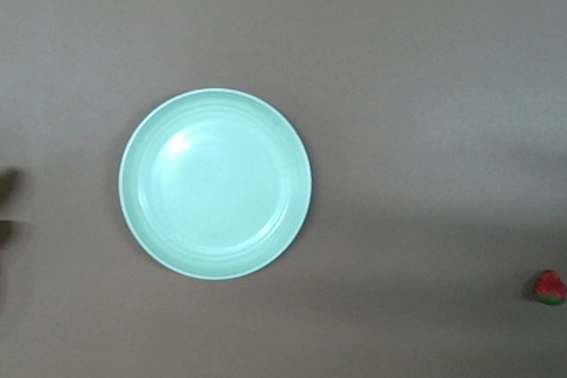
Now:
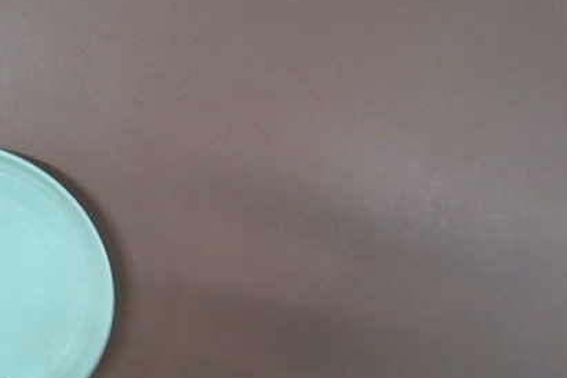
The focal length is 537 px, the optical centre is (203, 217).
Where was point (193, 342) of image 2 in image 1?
[363, 196]
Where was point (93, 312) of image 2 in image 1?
[296, 183]
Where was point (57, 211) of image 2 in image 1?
[262, 123]
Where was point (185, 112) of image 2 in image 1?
[329, 44]
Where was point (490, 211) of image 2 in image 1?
[554, 64]
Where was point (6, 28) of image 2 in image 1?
[209, 17]
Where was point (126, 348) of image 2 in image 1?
[319, 208]
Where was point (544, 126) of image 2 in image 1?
out of view
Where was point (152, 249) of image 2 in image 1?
[324, 137]
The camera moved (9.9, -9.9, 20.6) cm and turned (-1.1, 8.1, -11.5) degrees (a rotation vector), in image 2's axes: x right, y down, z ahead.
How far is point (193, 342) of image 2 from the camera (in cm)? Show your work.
Same point in image 1: (363, 196)
Lens distortion: small
With the camera's turn undone = (363, 196) rotated by (1.1, -8.1, 11.5) degrees = (286, 210)
Shift in y = 210 - 342 = -132 px
Pixels from centre = 210 - 217 = -7 px
Depth = (focal length * move down - pixels from centre * move ahead) / shift = (537 * (-9.9) - (-7) * 20.6) / (-132) = (-5316.3 - (-144.2)) / (-132) = -5172.1 / (-132) = 39.2 cm
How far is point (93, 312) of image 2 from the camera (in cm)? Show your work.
Same point in image 1: (296, 183)
Lens distortion: small
With the camera's turn undone = (296, 183) rotated by (1.1, -8.1, 11.5) degrees = (226, 185)
Shift in x = 226 - 93 = 133 px
Pixels from centre = 226 - 203 = 23 px
Depth = (focal length * move right - pixels from centre * move ahead) / shift = (537 * 9.9 - 23 * 20.6) / 133 = (5316.3 - 473.8) / 133 = 4842.5 / 133 = 36.4 cm
